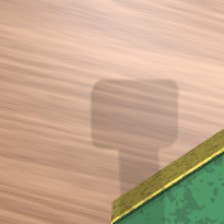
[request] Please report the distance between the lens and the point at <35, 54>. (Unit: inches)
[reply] 7.5
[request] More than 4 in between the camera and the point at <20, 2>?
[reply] Yes.
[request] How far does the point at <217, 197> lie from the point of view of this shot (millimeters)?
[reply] 165
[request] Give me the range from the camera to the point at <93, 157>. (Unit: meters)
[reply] 0.196
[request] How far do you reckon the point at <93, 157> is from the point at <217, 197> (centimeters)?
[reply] 5.4
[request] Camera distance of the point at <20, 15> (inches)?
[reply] 7.5
